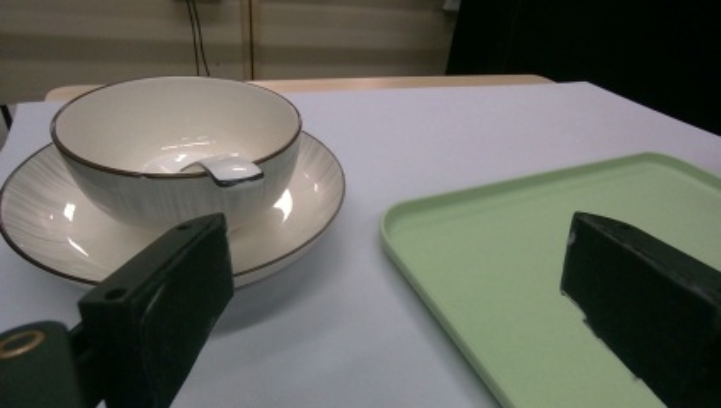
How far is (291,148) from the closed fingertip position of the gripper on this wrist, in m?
0.092

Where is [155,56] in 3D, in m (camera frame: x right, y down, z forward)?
(-0.684, -0.491, 1.221)

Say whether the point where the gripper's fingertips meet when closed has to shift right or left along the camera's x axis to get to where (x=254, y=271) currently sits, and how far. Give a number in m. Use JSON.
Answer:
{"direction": "left", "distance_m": 0.058}

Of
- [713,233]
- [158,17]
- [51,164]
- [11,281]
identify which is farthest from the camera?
[158,17]

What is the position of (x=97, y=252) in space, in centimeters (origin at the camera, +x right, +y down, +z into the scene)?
(-13.7, 2.5, 19.0)

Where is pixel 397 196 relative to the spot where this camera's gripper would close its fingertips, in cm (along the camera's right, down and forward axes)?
(1.9, -1.4, 17.4)

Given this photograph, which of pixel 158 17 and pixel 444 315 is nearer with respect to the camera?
pixel 444 315

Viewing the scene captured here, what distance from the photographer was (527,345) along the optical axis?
190 mm

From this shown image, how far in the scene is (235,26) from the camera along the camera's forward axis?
1303 millimetres

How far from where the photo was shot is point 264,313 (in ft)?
0.612

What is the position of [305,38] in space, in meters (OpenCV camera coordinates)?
(-0.221, -0.661, 1.463)

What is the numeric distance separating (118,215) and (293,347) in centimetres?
10.0

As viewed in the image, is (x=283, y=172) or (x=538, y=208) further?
(x=538, y=208)

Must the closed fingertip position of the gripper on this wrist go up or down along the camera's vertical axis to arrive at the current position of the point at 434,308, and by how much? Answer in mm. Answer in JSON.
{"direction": "down", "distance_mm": 47}

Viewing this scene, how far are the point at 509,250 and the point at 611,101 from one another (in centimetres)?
49.6

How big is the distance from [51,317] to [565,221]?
0.328m

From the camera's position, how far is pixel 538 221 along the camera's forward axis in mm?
281

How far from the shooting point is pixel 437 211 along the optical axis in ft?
0.896

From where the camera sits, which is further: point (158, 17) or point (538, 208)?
point (158, 17)

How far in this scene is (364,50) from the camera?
5.283 feet

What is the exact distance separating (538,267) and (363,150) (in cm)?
17.5

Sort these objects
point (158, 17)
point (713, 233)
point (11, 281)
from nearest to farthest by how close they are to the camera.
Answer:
point (11, 281) → point (713, 233) → point (158, 17)

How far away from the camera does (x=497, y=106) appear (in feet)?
1.603

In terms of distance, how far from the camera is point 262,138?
0.235m

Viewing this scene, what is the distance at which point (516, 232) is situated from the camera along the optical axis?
0.267 metres

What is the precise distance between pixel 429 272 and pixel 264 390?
0.367 feet

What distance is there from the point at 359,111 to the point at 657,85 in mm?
1138
